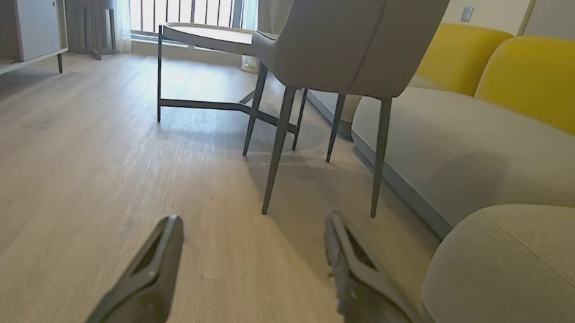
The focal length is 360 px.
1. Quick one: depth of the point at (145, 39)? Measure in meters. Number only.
3.533
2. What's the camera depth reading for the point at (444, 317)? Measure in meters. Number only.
0.654
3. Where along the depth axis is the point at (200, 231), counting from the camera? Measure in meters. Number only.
1.016
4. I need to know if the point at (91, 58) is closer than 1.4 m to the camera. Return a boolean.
false
